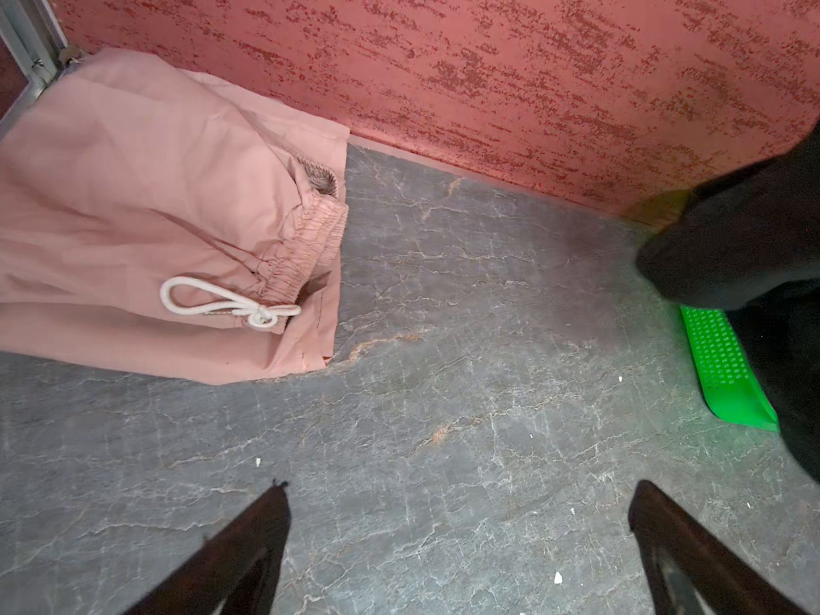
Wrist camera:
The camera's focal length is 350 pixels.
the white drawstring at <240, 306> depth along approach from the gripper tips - 18.5 cm
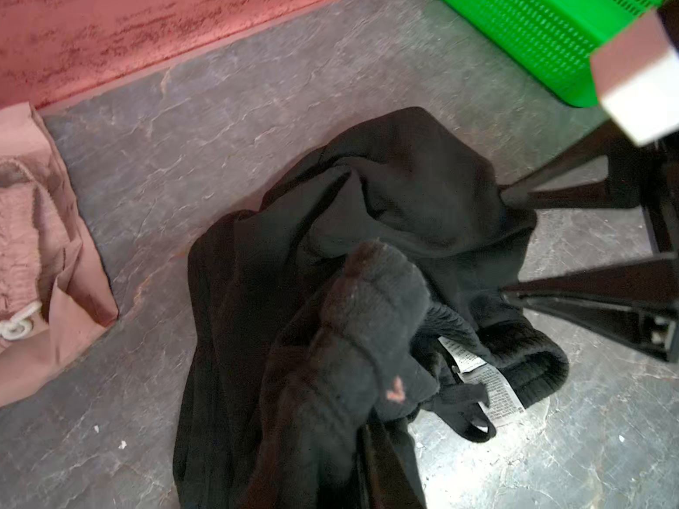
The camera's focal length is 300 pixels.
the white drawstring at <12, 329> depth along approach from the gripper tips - 14.0 cm
